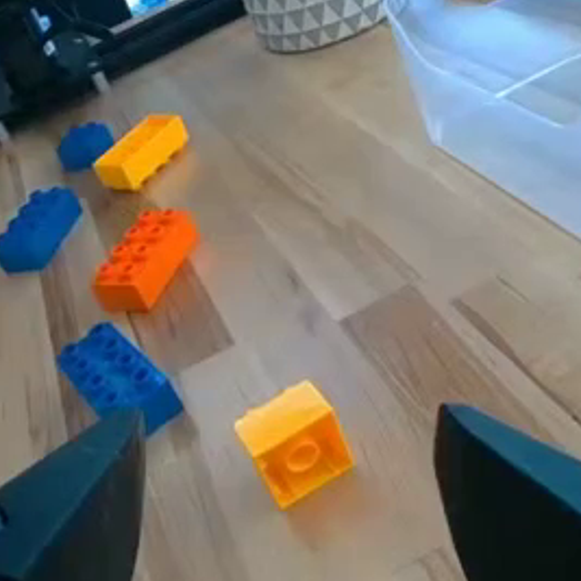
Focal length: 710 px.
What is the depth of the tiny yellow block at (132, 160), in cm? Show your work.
Real size ≈ 7.2 cm
Opposite edges: (108, 185), (177, 116)
Size in the image = √((177 − 108)² + (185 − 116)²) = 98 px
Distance from the camera = focal length × real size / size in the image = 710 × 7.2 / 98 = 52.2 cm
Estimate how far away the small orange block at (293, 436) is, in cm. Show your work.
Real size ≈ 3.6 cm
Opposite edges: (273, 400), (321, 485)
Size in the image = √((321 − 273)² + (485 − 400)²) = 98 px
Distance from the camera = focal length × real size / size in the image = 710 × 3.6 / 98 = 26.1 cm
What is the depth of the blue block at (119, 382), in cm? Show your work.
Real size ≈ 3.2 cm
Opposite edges: (93, 409), (144, 358)
Size in the image = √((144 − 93)² + (409 − 358)²) = 72 px
Distance from the camera = focal length × real size / size in the image = 710 × 3.2 / 72 = 31.6 cm
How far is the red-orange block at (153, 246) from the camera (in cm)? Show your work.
Real size ≈ 6.8 cm
Opposite edges: (110, 311), (177, 212)
Size in the image = √((177 − 110)² + (311 − 212)²) = 120 px
Distance from the camera = focal length × real size / size in the image = 710 × 6.8 / 120 = 40.2 cm
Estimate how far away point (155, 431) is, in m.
0.311
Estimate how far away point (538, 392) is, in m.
0.257
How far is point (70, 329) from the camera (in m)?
0.397
